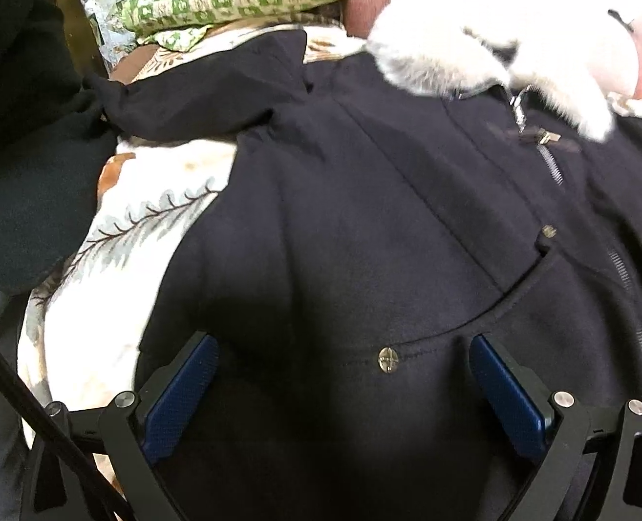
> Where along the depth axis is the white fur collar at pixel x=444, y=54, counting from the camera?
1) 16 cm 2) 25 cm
2) 25 cm
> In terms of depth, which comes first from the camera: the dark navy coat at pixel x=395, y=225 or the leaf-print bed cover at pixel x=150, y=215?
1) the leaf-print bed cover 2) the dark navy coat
2) the dark navy coat
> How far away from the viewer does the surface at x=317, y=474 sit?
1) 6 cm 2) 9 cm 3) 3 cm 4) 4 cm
2) 9 cm
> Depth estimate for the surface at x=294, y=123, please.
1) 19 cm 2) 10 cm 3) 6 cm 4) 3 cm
1) 19 cm
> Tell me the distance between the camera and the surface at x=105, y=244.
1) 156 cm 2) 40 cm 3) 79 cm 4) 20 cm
4) 20 cm
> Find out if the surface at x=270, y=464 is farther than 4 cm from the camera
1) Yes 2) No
1) Yes
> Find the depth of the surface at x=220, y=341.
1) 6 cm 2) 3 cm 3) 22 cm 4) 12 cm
4) 12 cm
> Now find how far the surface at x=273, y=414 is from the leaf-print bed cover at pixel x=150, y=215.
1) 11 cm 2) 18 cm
2) 18 cm
